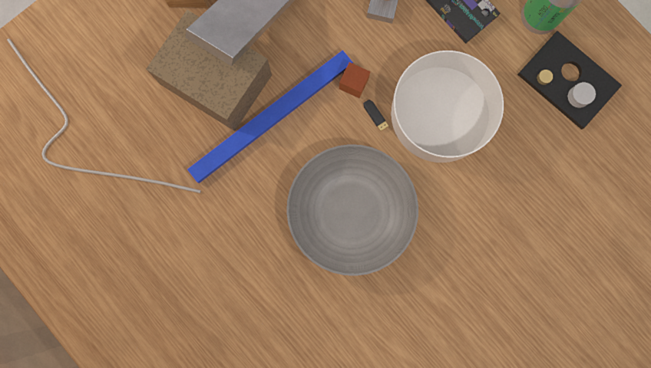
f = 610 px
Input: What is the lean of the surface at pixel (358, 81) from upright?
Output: 90 deg
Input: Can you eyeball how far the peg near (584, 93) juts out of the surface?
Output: 20 millimeters
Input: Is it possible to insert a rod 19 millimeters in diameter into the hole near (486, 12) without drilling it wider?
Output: no
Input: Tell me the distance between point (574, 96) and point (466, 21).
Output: 197 millimeters
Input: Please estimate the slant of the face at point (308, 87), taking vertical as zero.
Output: 90 deg
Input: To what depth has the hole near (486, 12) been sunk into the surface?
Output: 8 millimeters
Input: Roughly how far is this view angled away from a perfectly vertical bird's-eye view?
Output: 7 deg
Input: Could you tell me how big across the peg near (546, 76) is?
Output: 20 millimeters
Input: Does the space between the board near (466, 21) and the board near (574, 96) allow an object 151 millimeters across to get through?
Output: no
